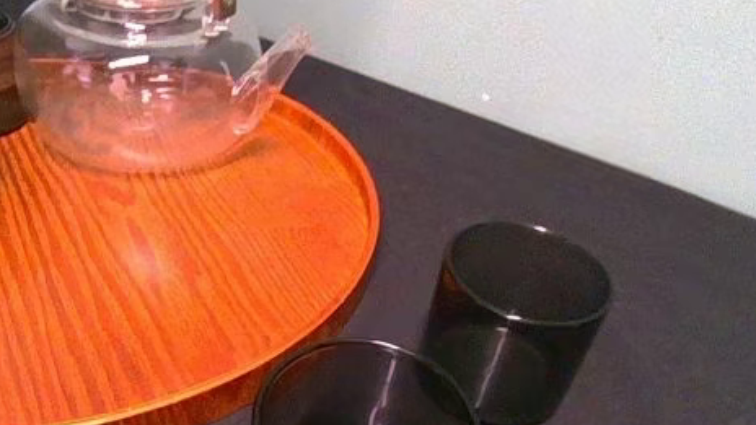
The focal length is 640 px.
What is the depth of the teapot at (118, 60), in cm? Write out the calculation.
Actual size ≈ 13.2 cm
Endpoints: (25, 107), (234, 3)
Size in the image = √((234 - 25)² + (107 - 3)²) = 233 px
Distance = focal length × actual size / size in the image = 640 × 13.2 / 233 = 36.3 cm
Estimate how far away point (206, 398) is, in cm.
23.7
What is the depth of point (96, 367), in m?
0.258
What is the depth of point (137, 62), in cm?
33.4
